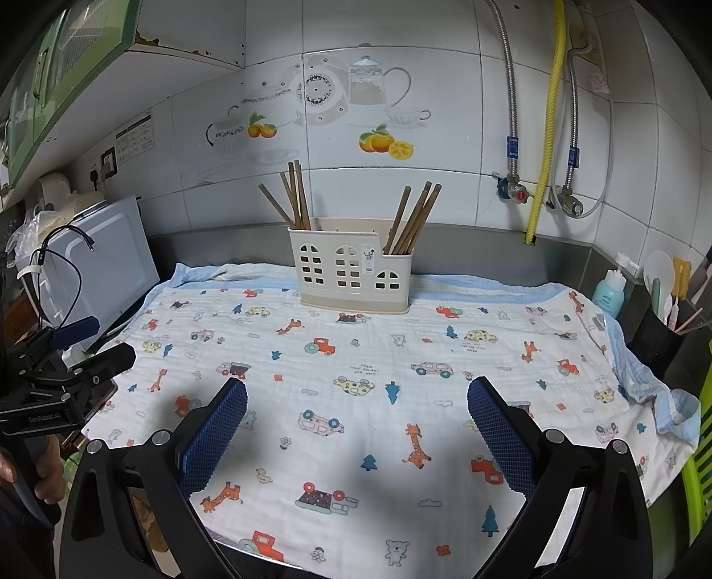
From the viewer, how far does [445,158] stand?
45.4cm

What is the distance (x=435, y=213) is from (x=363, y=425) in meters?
0.409

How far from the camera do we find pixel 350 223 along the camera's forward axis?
452mm

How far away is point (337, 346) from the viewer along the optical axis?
393 millimetres

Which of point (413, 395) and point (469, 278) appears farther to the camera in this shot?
point (469, 278)

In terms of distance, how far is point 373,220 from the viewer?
441 millimetres

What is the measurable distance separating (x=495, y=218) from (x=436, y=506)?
0.508m

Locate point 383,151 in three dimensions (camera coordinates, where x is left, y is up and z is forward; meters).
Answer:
(-0.051, 0.258, 0.465)

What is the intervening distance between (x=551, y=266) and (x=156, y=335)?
831mm

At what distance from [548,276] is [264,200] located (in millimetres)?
647

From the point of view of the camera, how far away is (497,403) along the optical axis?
8.0 cm

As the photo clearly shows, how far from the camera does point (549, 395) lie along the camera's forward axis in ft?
0.916

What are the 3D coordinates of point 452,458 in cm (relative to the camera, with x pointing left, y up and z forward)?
(-10.1, -17.4, 23.3)

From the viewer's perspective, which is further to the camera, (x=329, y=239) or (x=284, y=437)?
(x=329, y=239)

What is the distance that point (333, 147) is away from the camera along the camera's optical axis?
47.2 cm

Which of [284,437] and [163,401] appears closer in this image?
[284,437]

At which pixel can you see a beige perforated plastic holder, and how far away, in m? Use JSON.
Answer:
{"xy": [351, 271], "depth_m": 0.429}

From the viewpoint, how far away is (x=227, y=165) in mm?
506
